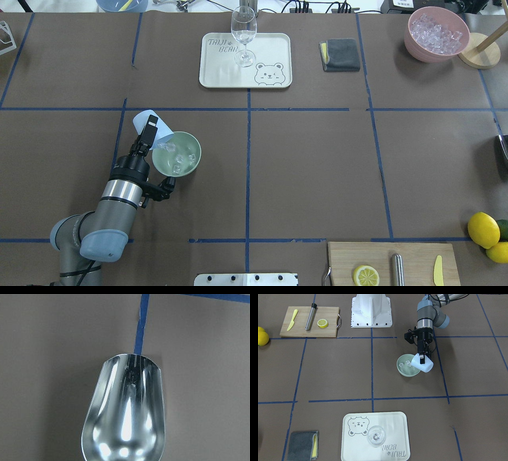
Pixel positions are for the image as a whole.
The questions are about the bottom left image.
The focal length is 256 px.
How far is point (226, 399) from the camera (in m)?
0.33
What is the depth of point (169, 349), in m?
0.33
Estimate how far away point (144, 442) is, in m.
0.31
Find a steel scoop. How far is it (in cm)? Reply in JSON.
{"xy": [122, 423], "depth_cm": 31.1}
